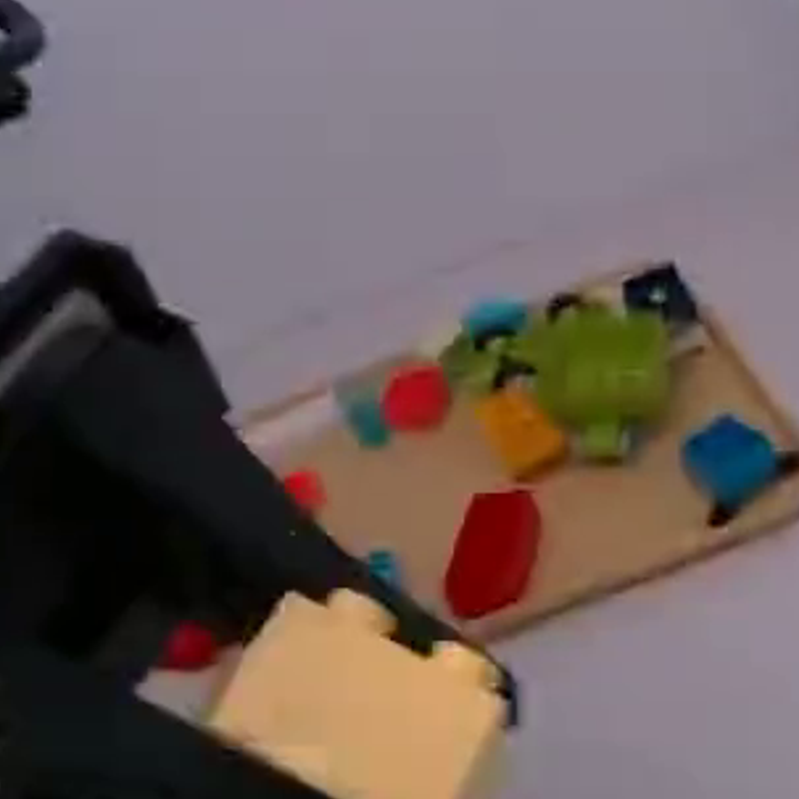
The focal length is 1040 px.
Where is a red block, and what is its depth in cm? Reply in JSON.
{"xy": [497, 557], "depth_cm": 47.8}
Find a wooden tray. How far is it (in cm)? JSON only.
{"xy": [639, 523], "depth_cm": 49.7}
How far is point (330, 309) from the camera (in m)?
0.822
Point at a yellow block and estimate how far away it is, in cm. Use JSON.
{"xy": [357, 721], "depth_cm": 12.9}
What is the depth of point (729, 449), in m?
0.483
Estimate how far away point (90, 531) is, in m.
0.170
